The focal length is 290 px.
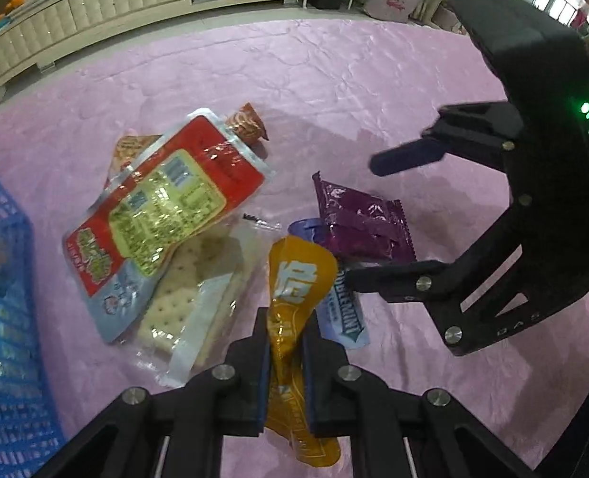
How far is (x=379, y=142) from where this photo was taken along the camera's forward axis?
232 mm

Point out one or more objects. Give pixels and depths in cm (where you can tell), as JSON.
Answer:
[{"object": "orange snack pouch", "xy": [298, 292], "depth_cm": 10.5}, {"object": "purple wrapper", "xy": [363, 225], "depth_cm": 16.5}, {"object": "pink bedspread", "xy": [328, 78], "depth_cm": 26.2}, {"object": "blue Doublemint gum pack", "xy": [347, 316], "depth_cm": 14.8}, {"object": "long cream cabinet", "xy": [100, 12]}, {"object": "large red-and-yellow packet", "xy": [166, 216], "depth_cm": 15.5}]

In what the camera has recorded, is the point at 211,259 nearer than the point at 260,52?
Yes

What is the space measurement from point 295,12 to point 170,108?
4.700 feet

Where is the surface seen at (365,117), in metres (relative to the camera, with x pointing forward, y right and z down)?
(0.244, 0.065, -0.110)

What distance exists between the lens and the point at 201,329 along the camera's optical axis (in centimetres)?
13.9

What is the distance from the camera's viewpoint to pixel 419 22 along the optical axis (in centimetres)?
133.8

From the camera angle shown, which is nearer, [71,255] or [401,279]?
[401,279]

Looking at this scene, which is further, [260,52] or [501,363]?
[260,52]

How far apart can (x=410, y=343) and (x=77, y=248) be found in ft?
0.742

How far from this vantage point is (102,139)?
198mm

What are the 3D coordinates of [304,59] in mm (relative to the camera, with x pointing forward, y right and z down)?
(272, 12, -193)

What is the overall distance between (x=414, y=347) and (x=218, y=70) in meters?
0.292

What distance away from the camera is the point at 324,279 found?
110 mm

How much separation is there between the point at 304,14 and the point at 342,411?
163.6 centimetres

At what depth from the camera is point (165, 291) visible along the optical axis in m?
0.144

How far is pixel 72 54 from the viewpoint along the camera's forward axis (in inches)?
35.07

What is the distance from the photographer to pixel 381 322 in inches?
6.64
